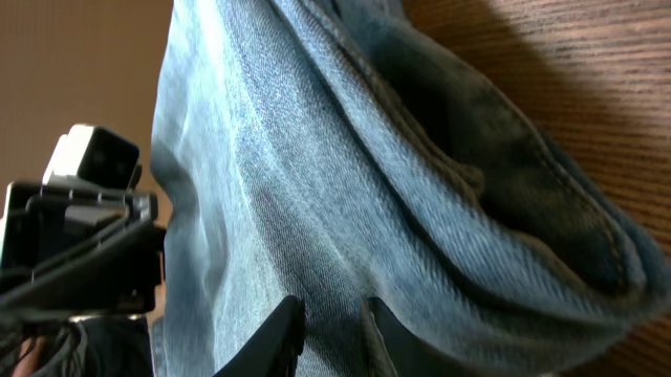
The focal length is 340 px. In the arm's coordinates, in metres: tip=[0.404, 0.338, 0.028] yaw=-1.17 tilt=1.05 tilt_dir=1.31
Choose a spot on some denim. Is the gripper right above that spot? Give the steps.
Denim: at (364, 181)
Going straight down, the gripper lands at: (359, 307)
Gap right in the image ≈ 0.008 m
Gap up in the image ≈ 0.037 m
Image right, in the arm's axes = (cos(yaw), sin(yaw)) = (cos(-1.17), sin(-1.17)) = (0.390, -0.921)
Image up, in the arm's axes = (-sin(yaw), cos(yaw)) = (0.921, 0.390)
Move = gap right × image right + gap up × image up = 0.008 × (0.390, -0.921) + 0.037 × (0.921, 0.390) = (0.037, 0.007) m
Target = tip + move = (0.404, 0.338) + (0.037, 0.007) = (0.441, 0.345) m
Distance to move = √(0.037² + 0.007²) = 0.038 m
Lined up (within 0.02 m)? 0.038 ≥ 0.02, so no
